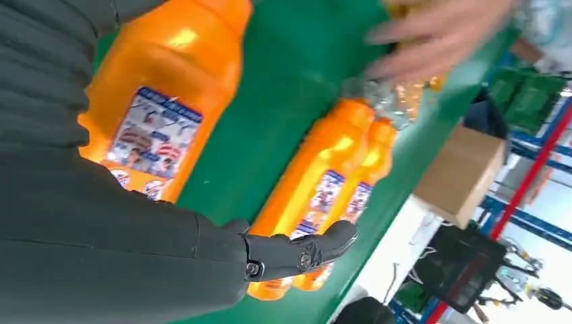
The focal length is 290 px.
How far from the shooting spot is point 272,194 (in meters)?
0.37

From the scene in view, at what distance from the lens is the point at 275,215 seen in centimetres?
34.8

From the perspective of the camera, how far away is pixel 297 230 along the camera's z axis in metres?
0.35
